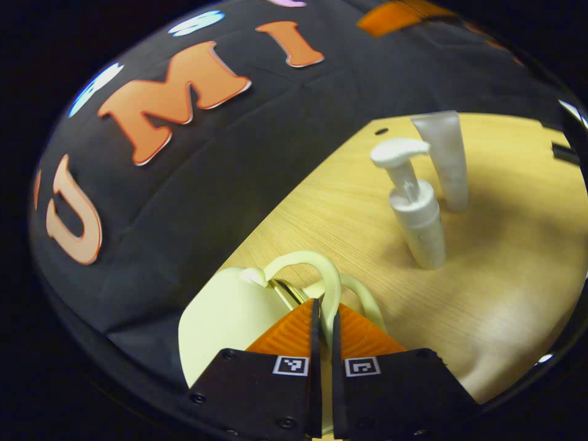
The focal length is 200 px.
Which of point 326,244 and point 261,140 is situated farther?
point 261,140

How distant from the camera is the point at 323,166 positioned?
2.175 feet

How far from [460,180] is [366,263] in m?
0.200

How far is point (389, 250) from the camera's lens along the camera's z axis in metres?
0.269

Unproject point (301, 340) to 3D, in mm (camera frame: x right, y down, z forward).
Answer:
(1, 70, 84)

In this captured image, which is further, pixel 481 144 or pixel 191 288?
pixel 191 288

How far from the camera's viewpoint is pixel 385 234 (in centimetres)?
29.8

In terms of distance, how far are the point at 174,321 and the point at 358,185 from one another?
84.6cm

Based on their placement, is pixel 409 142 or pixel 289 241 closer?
pixel 409 142

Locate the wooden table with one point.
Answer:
(514, 245)

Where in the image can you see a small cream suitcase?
(220, 312)

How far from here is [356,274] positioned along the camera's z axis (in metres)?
0.278

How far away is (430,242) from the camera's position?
6.52 inches

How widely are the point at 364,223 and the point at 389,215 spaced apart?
0.049 m

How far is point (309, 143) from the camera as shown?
0.650 meters

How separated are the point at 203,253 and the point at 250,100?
1.877ft

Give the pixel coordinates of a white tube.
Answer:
(446, 159)

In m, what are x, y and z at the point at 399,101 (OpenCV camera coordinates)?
(0.362, -0.506, 0.514)

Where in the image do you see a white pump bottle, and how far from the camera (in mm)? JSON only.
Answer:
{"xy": [420, 215], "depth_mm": 143}

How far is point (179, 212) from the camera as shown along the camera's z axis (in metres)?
0.513

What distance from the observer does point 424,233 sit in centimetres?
15.8
